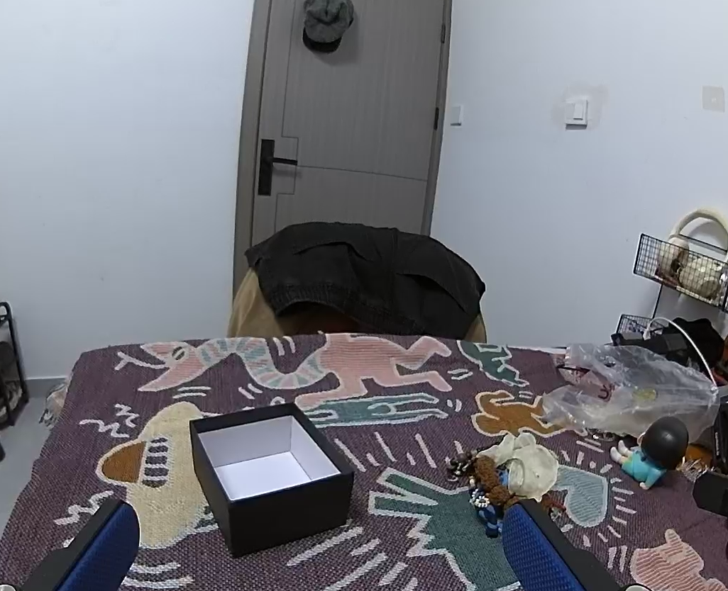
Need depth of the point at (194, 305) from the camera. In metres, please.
Roughly 1.771 metres.
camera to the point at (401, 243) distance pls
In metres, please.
The depth is 0.936 metres.
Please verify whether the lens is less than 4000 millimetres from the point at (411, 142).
Yep
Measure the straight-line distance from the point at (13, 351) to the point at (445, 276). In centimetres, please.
About 177.3 centimetres, straight-line.
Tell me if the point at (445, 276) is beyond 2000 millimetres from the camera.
Nope
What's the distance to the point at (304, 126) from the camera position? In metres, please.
Looks like 1.722 metres.
